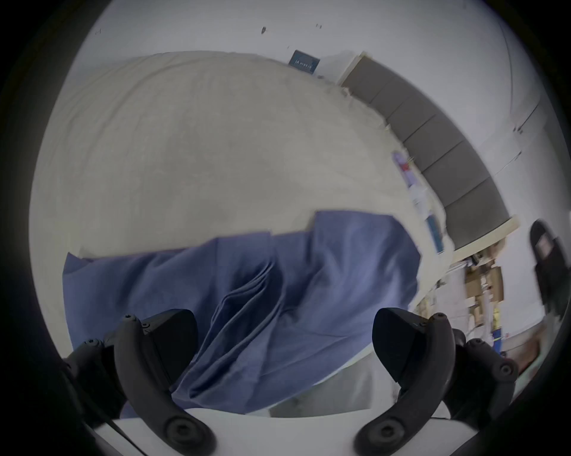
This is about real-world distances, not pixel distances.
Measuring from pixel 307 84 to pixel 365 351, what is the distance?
82.6 cm

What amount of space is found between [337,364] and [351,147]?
1.424 feet

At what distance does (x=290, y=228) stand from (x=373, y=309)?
145 millimetres

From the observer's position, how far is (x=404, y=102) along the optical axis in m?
0.487

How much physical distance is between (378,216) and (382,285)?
105 millimetres

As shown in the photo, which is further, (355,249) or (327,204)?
(327,204)

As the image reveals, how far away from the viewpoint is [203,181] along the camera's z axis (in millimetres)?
172

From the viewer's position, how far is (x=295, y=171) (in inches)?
9.59

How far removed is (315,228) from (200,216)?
12.7cm

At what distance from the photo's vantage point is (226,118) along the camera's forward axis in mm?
229

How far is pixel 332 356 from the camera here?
149 millimetres

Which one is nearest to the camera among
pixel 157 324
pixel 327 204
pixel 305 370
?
pixel 157 324

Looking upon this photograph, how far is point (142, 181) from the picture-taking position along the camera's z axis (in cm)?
13.8

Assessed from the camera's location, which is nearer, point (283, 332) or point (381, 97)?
point (283, 332)

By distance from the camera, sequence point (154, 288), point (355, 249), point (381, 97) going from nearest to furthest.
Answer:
point (154, 288) < point (355, 249) < point (381, 97)

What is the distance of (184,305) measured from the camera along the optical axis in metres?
0.111

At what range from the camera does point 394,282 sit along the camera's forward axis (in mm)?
192

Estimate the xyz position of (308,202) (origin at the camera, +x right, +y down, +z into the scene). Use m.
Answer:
(0.031, -0.036, 0.229)

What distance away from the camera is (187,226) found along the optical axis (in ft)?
0.484

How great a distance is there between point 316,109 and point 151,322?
1.723 feet

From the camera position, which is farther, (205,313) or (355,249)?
(355,249)

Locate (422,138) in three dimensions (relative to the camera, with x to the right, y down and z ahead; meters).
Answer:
(0.548, -0.363, 0.466)

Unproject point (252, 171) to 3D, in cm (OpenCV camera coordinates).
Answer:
(-4.3, -7.5, 20.8)
